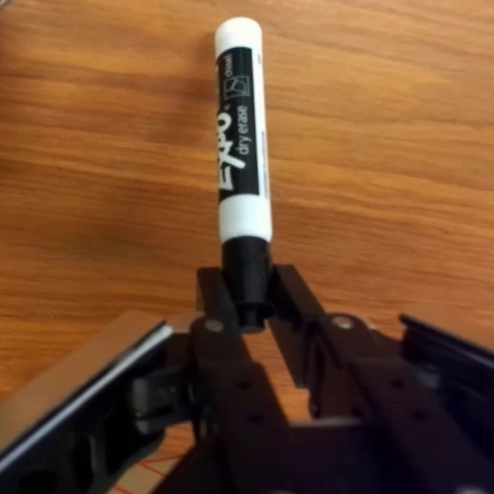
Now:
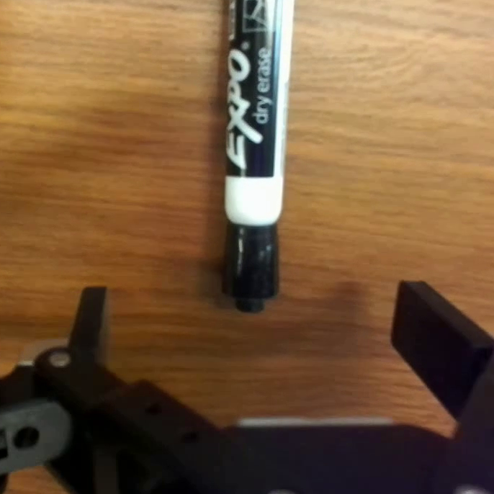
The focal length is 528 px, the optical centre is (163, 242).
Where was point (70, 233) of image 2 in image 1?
[83, 240]
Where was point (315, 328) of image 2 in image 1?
hidden
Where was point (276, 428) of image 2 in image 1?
on the gripper
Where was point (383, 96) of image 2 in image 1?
[300, 160]
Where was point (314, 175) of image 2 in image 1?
hidden
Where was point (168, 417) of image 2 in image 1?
on the gripper
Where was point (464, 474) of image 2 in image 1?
on the gripper
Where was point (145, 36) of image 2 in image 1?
[141, 112]
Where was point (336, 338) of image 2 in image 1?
hidden
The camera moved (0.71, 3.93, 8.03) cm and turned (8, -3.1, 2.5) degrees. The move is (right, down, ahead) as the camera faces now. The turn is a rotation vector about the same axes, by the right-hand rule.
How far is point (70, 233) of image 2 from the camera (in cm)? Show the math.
Match in image 1: (83, 240)
Lens distortion: small
Without the rotation = (83, 240) rotated by (-8, 3.1, -2.5) degrees = (113, 317)
Parallax in y = 317 − 233 = 84 px
Pixels from centre = 317 − 242 = 75 px
Depth = (focal length × move down − pixels from centre × move ahead) / parallax = (528 × 3.93 − 75 × 8.03) / 84 = (2075.04 − 602.25) / 84 = 1472.79 / 84 = 17.5 cm
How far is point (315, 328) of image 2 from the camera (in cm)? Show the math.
Match in image 1: hidden, so can't triangulate
Depth ≈ 18.6 cm
